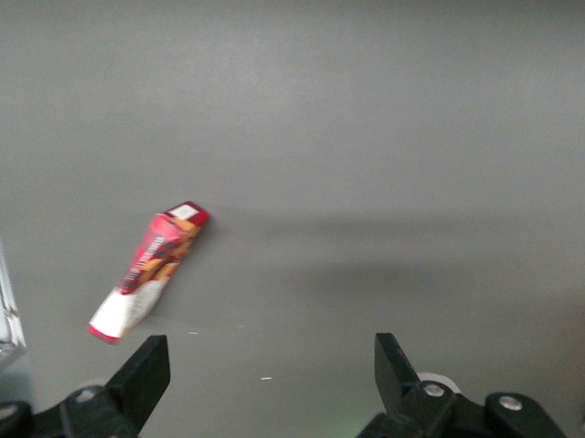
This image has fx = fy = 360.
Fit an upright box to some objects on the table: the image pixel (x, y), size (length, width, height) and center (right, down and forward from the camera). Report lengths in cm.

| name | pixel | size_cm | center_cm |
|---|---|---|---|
| red snack box | [171, 234] | [21.8, 5.5, 11.1] | [-20.5, 7.5, 52.3] |

